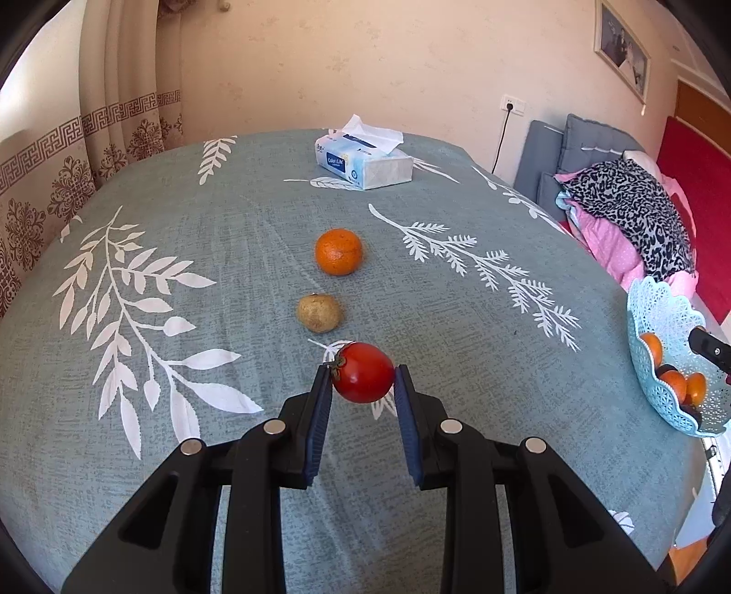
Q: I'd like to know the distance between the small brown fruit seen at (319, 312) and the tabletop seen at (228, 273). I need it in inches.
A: 4.1 in.
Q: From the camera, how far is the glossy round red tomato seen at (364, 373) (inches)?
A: 4.4 in.
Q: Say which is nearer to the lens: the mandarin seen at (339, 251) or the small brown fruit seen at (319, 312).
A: The small brown fruit.
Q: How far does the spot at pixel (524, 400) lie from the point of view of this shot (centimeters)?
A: 16.5 cm.
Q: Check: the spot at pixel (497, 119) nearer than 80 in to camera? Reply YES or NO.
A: YES.
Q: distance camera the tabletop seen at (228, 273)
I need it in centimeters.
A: 22.3 cm.
